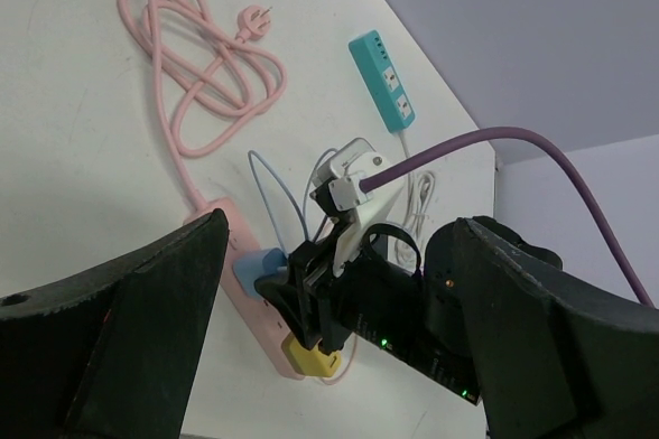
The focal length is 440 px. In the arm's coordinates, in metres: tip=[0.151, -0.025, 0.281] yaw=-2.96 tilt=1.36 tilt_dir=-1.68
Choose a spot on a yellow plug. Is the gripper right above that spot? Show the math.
Yellow plug: pixel (312, 363)
Spot straight below the gripper: (37, 270)
Offset right in the picture ~ 0.220 m
Offset up in the picture ~ -0.068 m
Picture right, in the arm's axes = (cos(yaw), sin(yaw)) = (cos(-2.96), sin(-2.96)) = (-0.984, -0.181)
Picture up, in the arm's axes = (-sin(yaw), cos(yaw)) = (0.181, -0.984)
Move = offset right * picture right + offset up * picture up = 0.220 * (-0.984, -0.181) + (-0.068) * (0.181, -0.984) = (-0.229, 0.027) m
New position = tip + move = (0.151, -0.025) + (-0.229, 0.027) = (-0.078, 0.002) m
Distance to move = sqrt((-0.229)**2 + 0.027**2) = 0.231 m
Lined up (within 0.02 m)? 0.231 >= 0.02, so no
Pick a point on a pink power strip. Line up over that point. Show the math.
Pink power strip: pixel (262, 318)
Spot straight below the gripper: (37, 270)
Offset right in the picture ~ 0.185 m
Offset up in the picture ~ -0.029 m
Picture right, in the arm's axes = (cos(yaw), sin(yaw)) = (cos(-2.96), sin(-2.96)) = (-0.984, -0.181)
Picture up, in the arm's axes = (-sin(yaw), cos(yaw)) = (0.181, -0.984)
Move = offset right * picture right + offset up * picture up = 0.185 * (-0.984, -0.181) + (-0.029) * (0.181, -0.984) = (-0.187, -0.005) m
New position = tip + move = (0.151, -0.025) + (-0.187, -0.005) = (-0.036, -0.030) m
Distance to move = sqrt((-0.187)**2 + (-0.005)**2) = 0.187 m
Lined up to begin with (within 0.02 m)? 0.187 >= 0.02, so no
